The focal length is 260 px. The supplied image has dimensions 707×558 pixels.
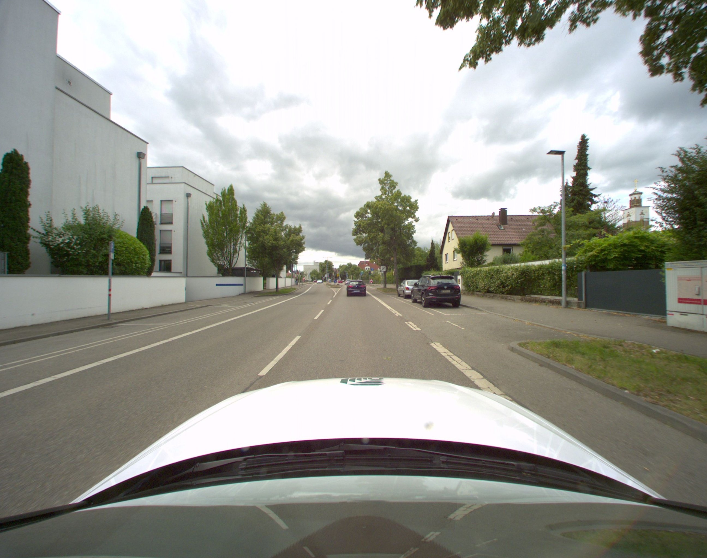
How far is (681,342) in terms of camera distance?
5316 mm

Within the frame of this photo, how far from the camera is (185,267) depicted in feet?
83.3

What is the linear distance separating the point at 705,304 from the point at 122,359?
12.6m

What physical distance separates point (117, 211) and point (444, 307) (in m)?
20.1

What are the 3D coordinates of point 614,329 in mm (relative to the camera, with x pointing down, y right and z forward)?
(1297, 6497, 6709)

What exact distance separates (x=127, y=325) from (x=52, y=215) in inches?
262

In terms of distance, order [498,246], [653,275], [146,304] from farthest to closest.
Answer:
[498,246]
[146,304]
[653,275]

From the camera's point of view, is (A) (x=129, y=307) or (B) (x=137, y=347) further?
(A) (x=129, y=307)

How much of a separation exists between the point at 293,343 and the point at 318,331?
147cm

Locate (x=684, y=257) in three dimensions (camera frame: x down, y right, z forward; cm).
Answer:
(-50, 816, 662)

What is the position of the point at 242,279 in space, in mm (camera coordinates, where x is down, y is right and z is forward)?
(221, -11381, 25904)

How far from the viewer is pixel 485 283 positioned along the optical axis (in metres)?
16.1

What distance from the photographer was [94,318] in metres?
10.3

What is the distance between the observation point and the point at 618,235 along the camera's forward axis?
11343 mm

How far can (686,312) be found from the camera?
6.29 m

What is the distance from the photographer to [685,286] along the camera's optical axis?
20.6ft

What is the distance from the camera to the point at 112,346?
655cm

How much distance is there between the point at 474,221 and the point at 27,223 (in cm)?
3750

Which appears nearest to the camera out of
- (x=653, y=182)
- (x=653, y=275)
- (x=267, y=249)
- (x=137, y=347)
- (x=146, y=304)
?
(x=137, y=347)

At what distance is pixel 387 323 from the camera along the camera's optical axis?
9102 millimetres

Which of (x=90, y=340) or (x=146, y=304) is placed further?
(x=146, y=304)

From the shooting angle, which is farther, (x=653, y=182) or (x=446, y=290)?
(x=446, y=290)

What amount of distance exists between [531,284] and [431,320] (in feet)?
23.3
